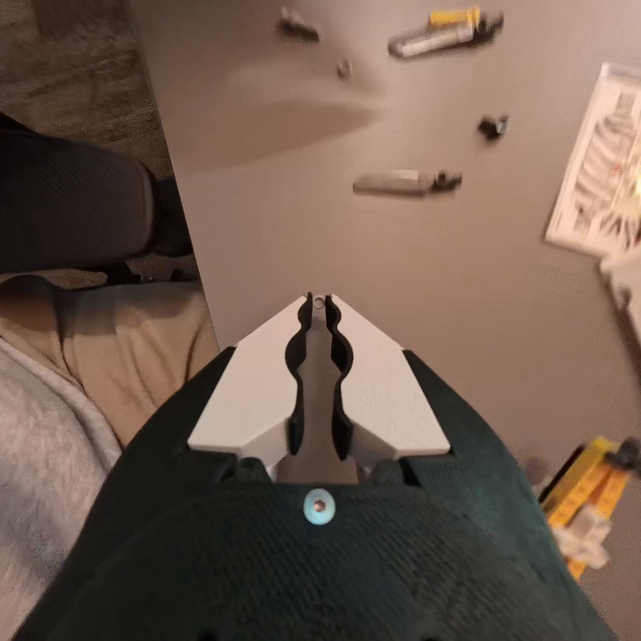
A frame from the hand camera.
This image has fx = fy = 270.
For my depth test, please say which of the point at <43, 367> and the point at <593, 505> is the farther object. Answer in a sentence.
=> I'd go with the point at <43, 367>.
Is it the point at <109, 90> or the point at <474, 355> that's farther from the camera? Answer in a sentence.
=> The point at <109, 90> is farther.
What is the depth value of the point at <110, 254>? Round it. Tell me briefly.
=> About 18cm.
How far does the point at <43, 367> sit from the point at <593, 505>? Round it. Answer in a sentence.
=> It's about 37cm.
How far away does the point at <393, 217> sit from the point where this was shot? Round it. Tell me briefly.
=> Roughly 17cm.
depth from camera for the point at <567, 467>
Round it. Tell me briefly.
=> Estimated at 14cm.
I need the actual distance from the point at <110, 254> to the point at <474, 355>, not the on-screen one. Round it. Tell me briefly.
=> ~24cm
